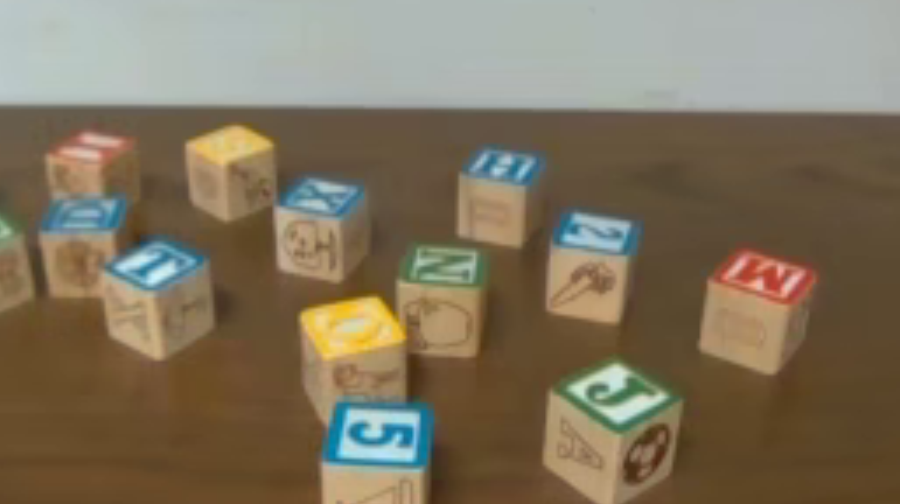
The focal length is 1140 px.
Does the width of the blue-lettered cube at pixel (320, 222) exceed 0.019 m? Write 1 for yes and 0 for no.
1
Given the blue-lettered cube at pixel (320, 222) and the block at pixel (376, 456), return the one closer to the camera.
Pretty sure it's the block.
